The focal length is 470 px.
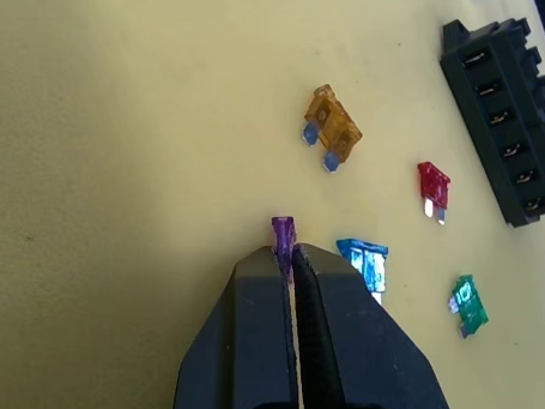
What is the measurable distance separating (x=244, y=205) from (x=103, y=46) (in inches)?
1.62

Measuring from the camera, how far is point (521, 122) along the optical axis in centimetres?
22.6

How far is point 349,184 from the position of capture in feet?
0.442

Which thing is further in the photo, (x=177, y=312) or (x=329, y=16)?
(x=329, y=16)

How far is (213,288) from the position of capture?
0.288 ft

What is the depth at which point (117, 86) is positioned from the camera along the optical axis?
85 millimetres

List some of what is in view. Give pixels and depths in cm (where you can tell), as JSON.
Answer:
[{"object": "red fuse", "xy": [434, 187], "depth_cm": 17.2}, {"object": "green fuse", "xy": [468, 305], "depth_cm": 16.8}, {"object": "purple fuse", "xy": [282, 235], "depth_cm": 10.1}, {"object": "amber fuse", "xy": [331, 125], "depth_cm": 12.8}, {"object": "blue fuse", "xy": [365, 263]}]

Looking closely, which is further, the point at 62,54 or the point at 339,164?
the point at 339,164

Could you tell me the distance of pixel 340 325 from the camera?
68 millimetres

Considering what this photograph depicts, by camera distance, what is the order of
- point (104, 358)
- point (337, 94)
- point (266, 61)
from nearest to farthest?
point (104, 358) → point (266, 61) → point (337, 94)

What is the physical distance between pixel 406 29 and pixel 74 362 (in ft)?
0.621

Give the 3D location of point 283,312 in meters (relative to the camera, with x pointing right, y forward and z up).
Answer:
(0.002, 0.073, -0.017)

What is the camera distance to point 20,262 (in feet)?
0.213

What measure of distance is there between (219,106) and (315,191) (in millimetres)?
34

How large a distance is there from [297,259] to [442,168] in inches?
4.70

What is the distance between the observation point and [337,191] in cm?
12.9

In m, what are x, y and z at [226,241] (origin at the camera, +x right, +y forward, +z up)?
(-0.009, 0.094, -0.007)

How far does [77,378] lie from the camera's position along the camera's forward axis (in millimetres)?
67
